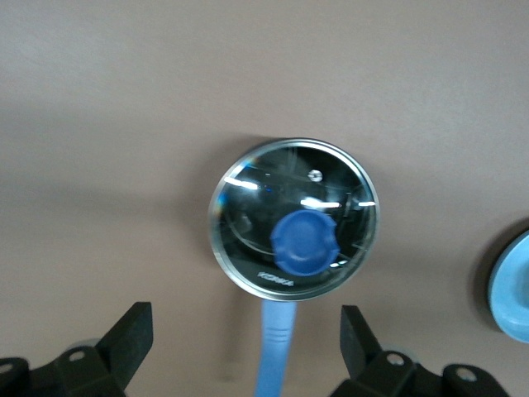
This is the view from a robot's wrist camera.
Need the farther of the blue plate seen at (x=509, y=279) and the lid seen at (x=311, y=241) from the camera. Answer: The blue plate
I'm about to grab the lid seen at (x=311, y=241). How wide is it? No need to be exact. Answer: ~177 millimetres
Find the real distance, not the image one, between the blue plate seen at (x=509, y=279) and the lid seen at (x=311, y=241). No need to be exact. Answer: ~348 millimetres
